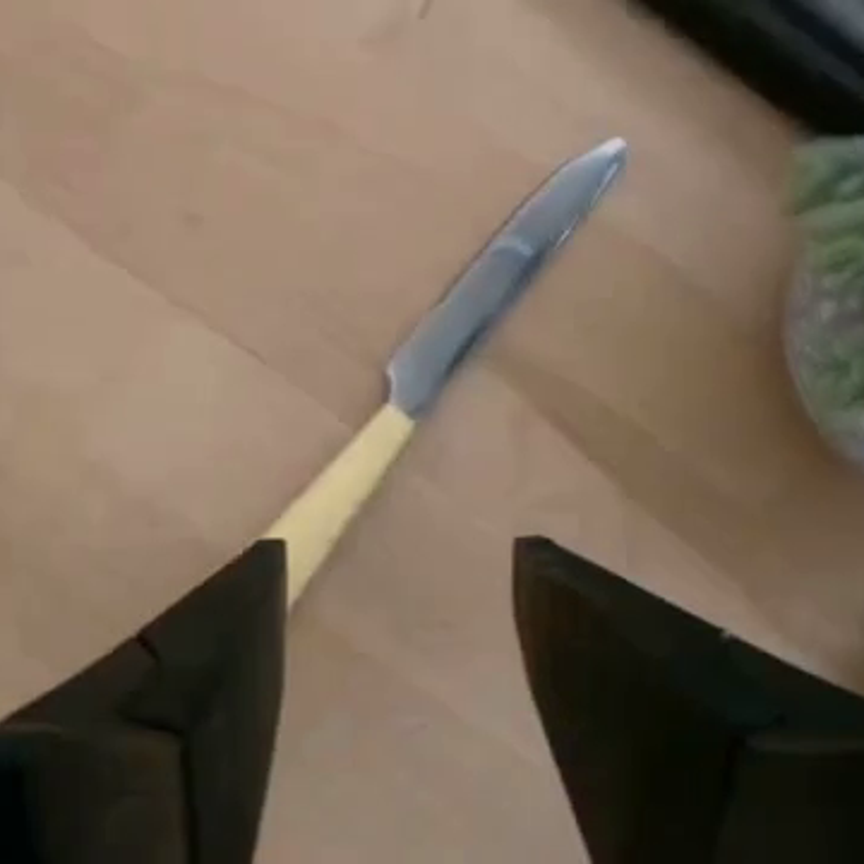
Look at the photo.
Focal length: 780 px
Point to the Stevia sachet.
I can't see the Stevia sachet here.
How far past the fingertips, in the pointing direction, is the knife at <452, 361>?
4 inches or so.
